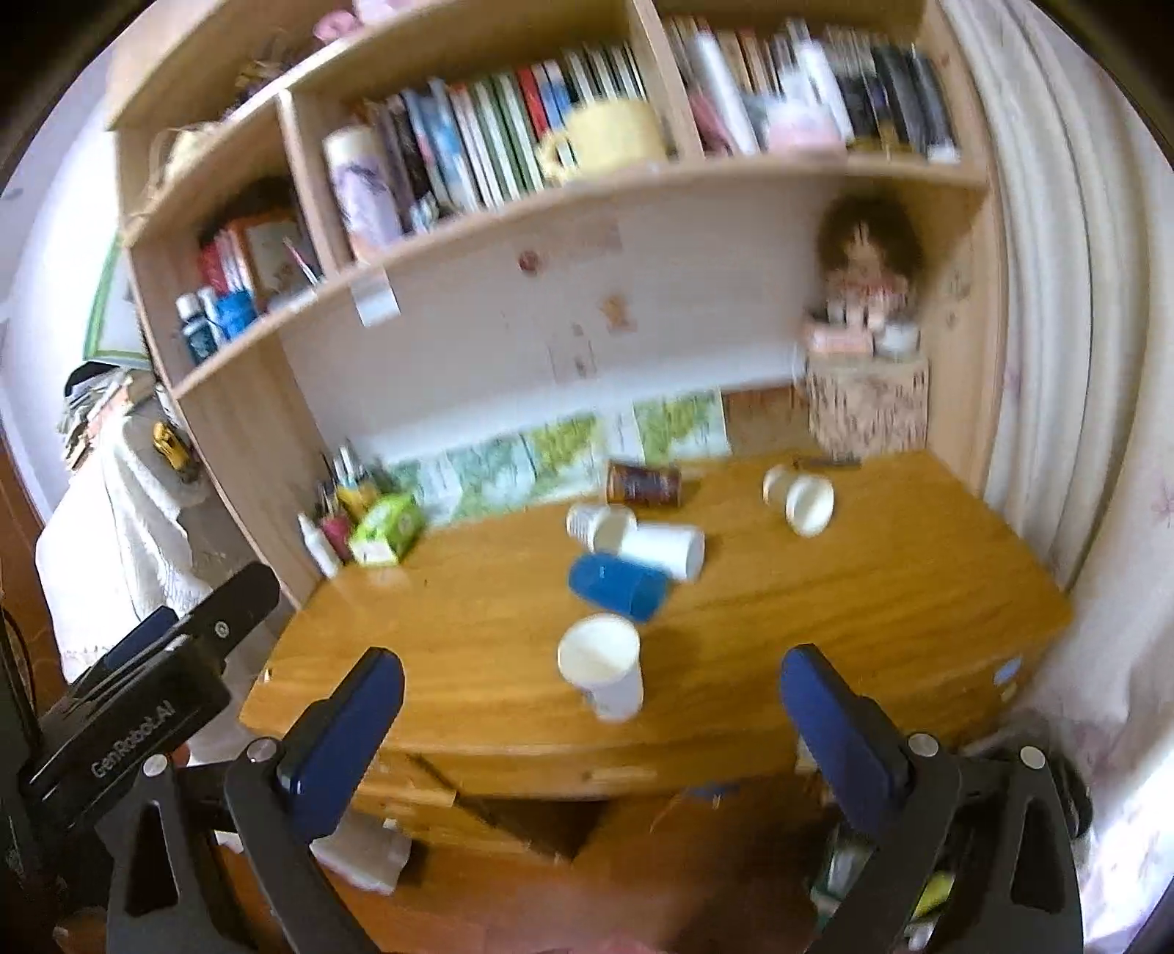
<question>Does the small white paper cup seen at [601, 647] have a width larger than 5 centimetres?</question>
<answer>yes</answer>
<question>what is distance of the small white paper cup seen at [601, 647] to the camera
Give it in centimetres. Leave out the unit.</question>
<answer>38.9</answer>
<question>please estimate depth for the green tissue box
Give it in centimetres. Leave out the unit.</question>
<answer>72.9</answer>
